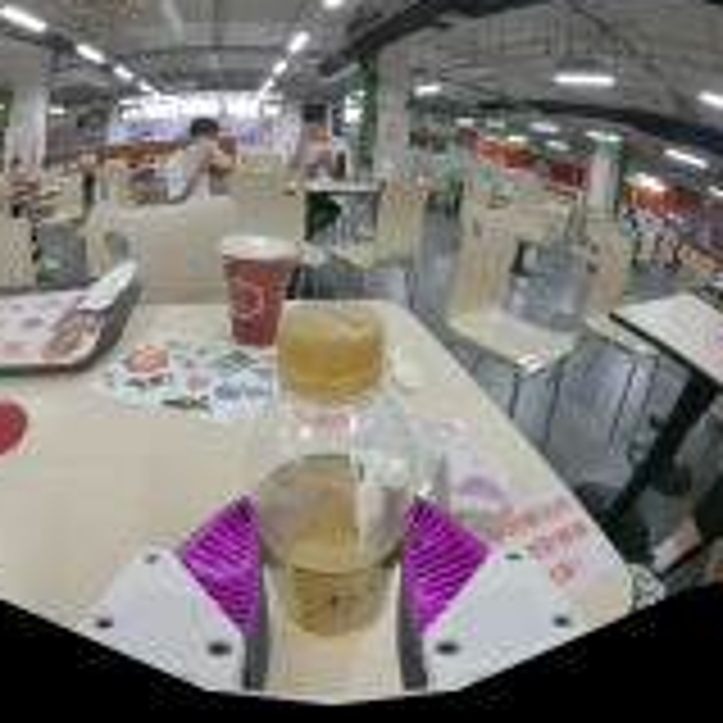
**Question:** Range to the pink-printed leaflet @ <543, 534> (meters)?
**Answer:** 0.283 metres

**Question:** Guess how far the printed paper sheet @ <188, 379> is from the lens. (in meters)
**Answer:** 0.406 metres

**Question:** What's the camera depth reading for the pale table @ <29, 497> (meters)?
**Answer:** 0.222 metres

